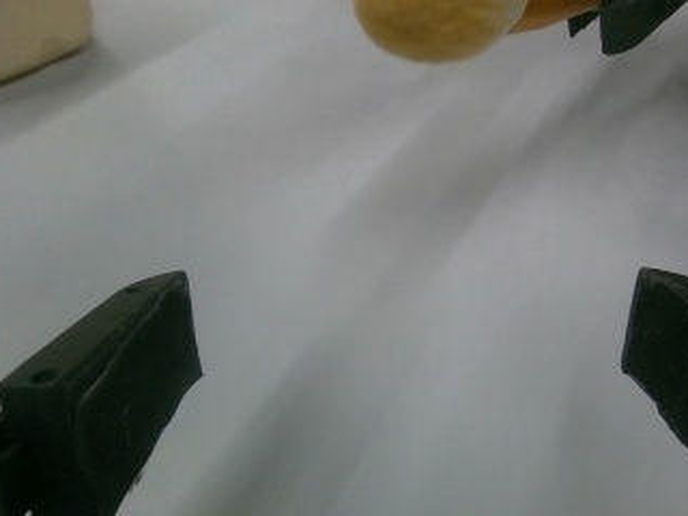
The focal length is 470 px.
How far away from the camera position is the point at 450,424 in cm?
14.7

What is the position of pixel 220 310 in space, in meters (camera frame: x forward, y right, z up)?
(0.160, -0.042, -0.018)

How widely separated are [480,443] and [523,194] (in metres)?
0.115

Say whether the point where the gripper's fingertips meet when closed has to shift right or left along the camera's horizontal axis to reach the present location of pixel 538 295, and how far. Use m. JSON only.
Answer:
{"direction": "right", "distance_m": 0.062}

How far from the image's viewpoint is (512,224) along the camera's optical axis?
0.198 meters

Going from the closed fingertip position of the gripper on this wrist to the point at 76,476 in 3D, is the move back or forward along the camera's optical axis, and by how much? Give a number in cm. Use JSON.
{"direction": "back", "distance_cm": 5.2}

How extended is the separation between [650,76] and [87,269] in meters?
0.324

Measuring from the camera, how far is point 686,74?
0.943 feet

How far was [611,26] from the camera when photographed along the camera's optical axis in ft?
0.565

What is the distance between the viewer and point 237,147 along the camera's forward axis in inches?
7.94

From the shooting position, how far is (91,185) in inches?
7.14

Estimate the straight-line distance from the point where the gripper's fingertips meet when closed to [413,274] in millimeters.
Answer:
66

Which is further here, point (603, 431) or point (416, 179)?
point (416, 179)

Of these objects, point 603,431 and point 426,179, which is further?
point 426,179

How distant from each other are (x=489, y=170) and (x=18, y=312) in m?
0.191

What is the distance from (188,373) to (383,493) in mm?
76

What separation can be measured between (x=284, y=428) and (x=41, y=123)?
0.160 m

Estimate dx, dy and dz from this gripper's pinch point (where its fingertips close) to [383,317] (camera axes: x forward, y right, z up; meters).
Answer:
(0.053, 0.000, -0.014)

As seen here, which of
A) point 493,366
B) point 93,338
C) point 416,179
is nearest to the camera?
point 93,338

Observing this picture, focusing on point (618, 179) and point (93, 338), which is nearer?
point (93, 338)

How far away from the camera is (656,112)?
0.259 metres

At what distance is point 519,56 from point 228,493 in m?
0.269

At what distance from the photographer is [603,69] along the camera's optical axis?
0.276 meters

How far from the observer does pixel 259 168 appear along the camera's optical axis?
0.645ft

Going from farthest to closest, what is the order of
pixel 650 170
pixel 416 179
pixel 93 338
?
pixel 650 170
pixel 416 179
pixel 93 338

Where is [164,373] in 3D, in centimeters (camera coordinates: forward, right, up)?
(8.2, -3.1, -2.0)

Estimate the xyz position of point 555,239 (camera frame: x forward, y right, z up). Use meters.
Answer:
(0.197, 0.091, 0.008)
